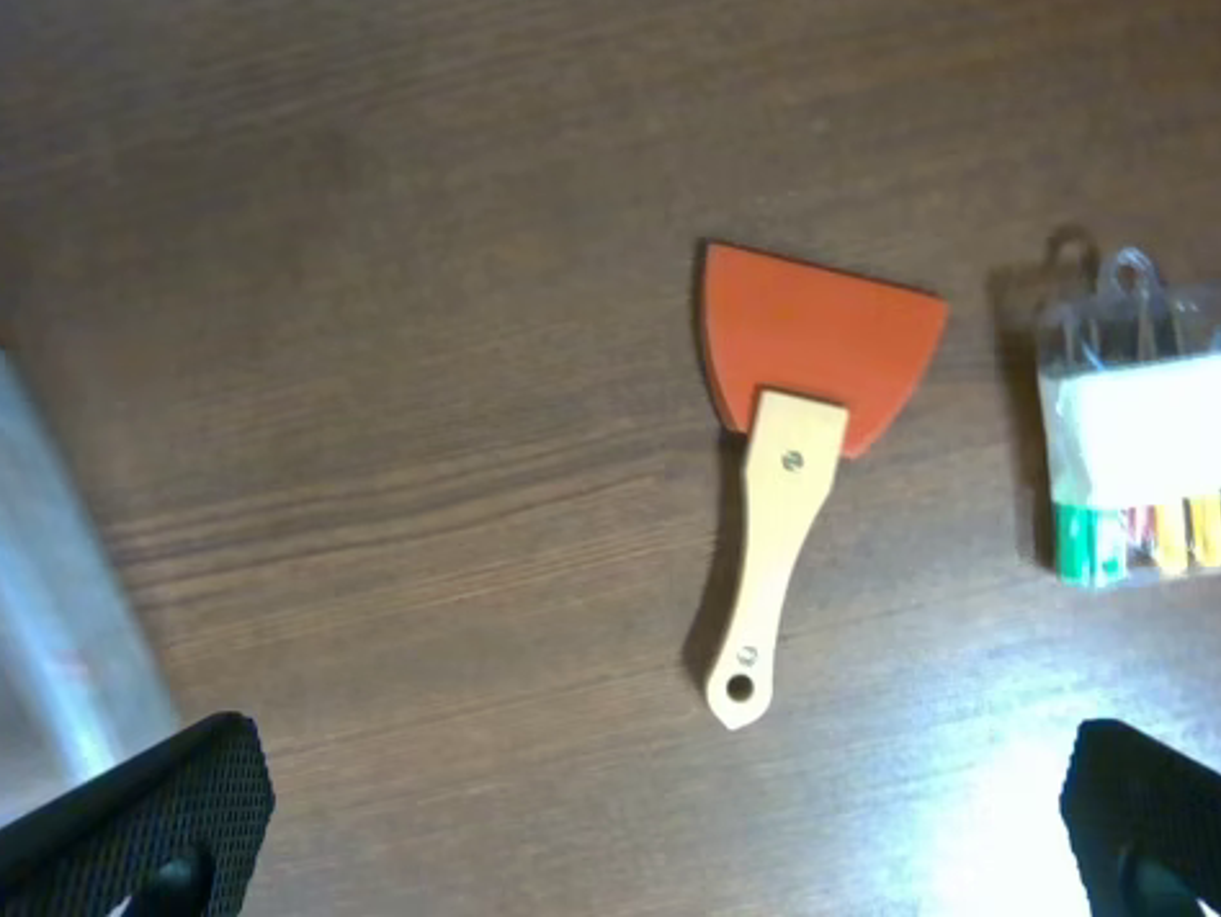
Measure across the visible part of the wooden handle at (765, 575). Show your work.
Actual size ≈ 13.0 cm
Edges: (730, 728), (806, 399)
Size in pixels = √((806 - 730)² + (728 - 399)²) = 338 px
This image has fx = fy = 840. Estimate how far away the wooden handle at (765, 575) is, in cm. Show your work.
Depth = focal length × actual size / size in pixels = 840 × 13.0 / 338 = 32.3 cm
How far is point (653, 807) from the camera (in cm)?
33.4
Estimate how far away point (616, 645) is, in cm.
33.4
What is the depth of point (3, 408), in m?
0.33
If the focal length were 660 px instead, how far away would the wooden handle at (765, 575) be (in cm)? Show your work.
Depth = focal length × actual size / size in pixels = 660 × 13.0 / 338 = 25.4 cm
